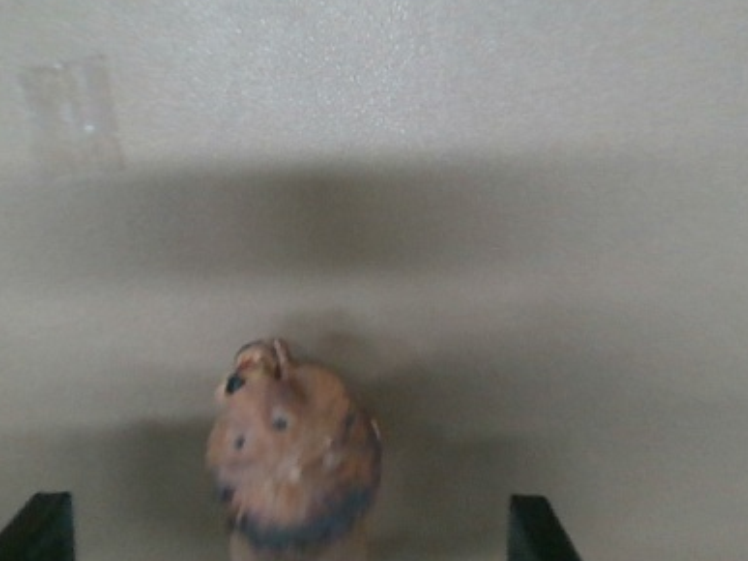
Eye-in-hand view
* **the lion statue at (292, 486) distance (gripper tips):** 4 centimetres
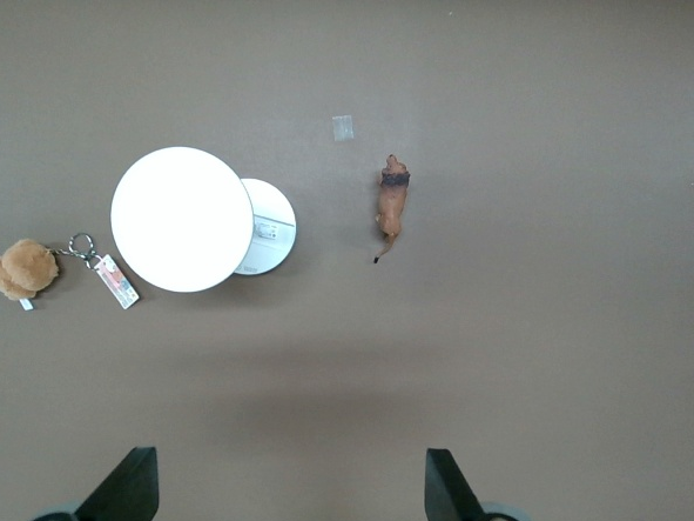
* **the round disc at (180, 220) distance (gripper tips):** 26 centimetres
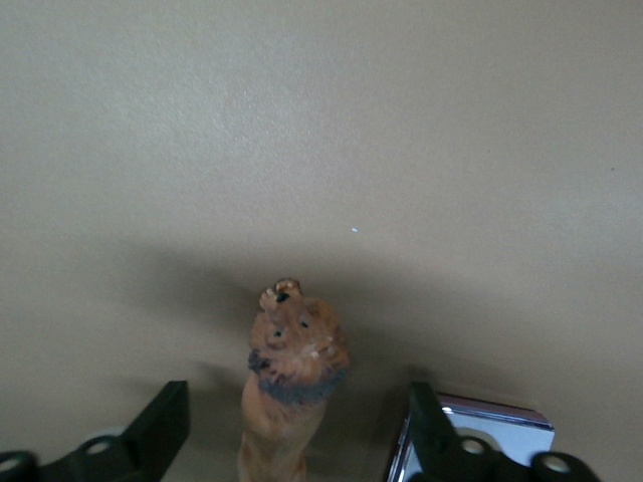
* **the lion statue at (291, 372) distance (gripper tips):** 4 centimetres
